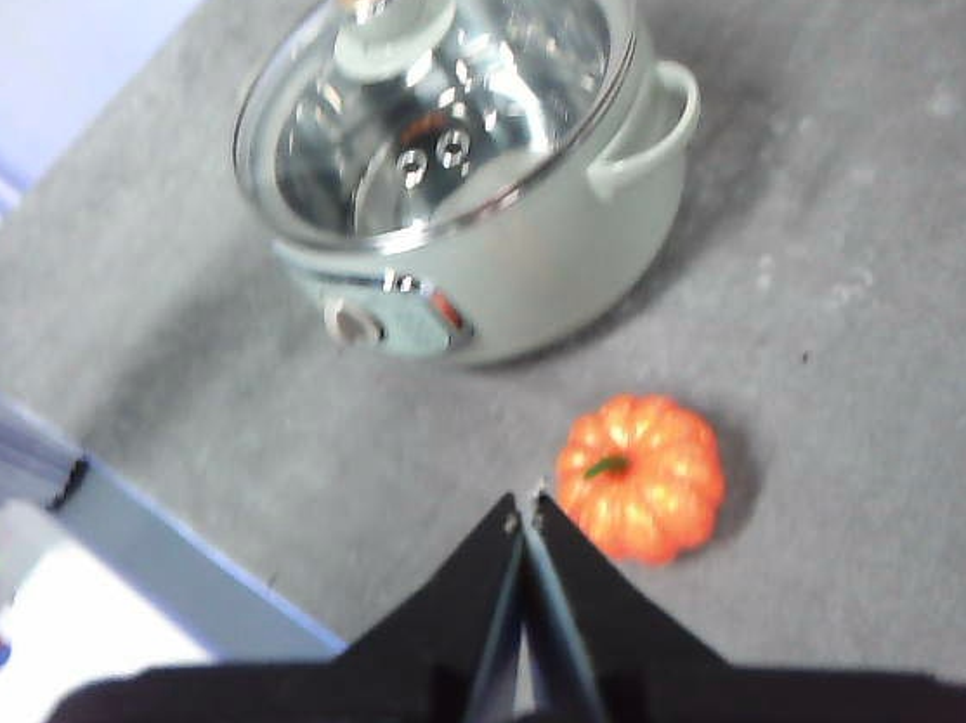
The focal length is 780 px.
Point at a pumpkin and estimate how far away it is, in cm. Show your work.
Pixel: (642, 475)
Edges: (555, 480), (725, 480)
Size in the image = 725 − 555 = 170 px
True size ≈ 8.0 cm
Distance = focal length × true size ÷ size in the image = 780 × 8.0 ÷ 170 = 36.7 cm
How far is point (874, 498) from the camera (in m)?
0.37
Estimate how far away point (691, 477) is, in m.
0.35
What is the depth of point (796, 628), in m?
0.35
